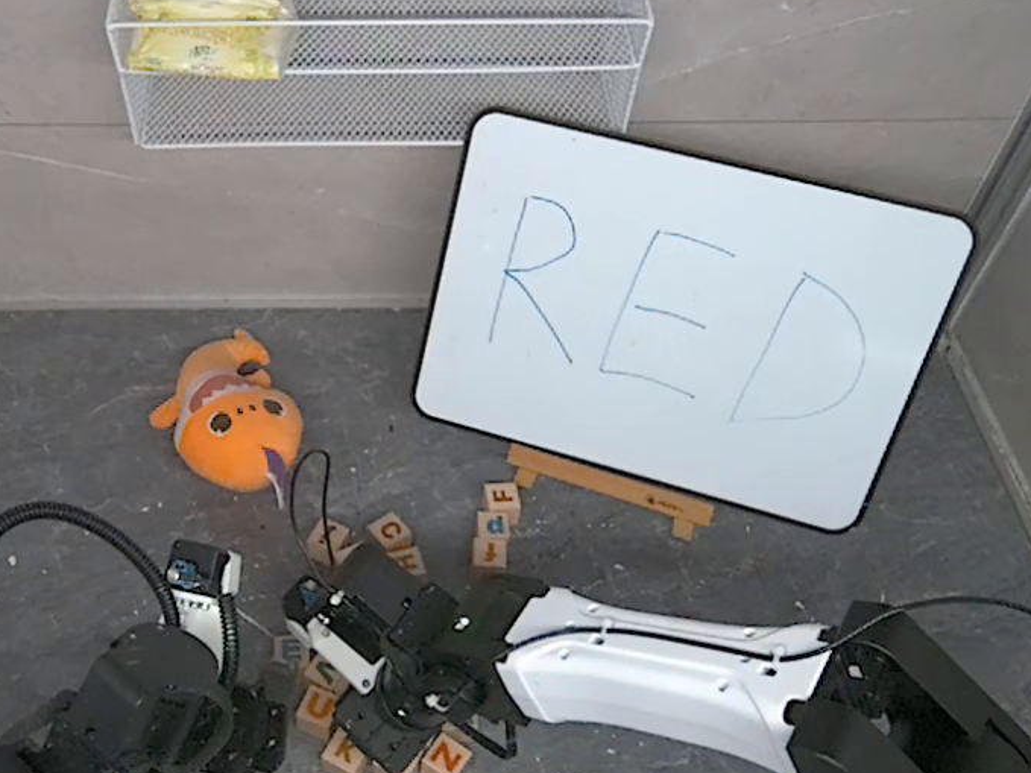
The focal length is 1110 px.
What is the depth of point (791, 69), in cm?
104.6
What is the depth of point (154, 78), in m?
0.890
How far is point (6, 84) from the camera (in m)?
1.050
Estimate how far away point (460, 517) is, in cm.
105.6
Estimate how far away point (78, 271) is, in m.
1.235
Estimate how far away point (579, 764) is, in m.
0.906
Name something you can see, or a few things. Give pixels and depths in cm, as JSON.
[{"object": "yellow packet in basket", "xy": [220, 25], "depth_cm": 89.4}, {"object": "wooden easel stand", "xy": [687, 514], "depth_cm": 101.0}, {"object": "white wire mesh basket", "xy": [274, 38], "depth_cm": 89.4}, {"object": "white whiteboard with RED", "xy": [603, 302], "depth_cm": 97.3}]
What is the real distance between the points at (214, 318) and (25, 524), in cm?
64.0
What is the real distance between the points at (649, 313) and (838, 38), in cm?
31.8
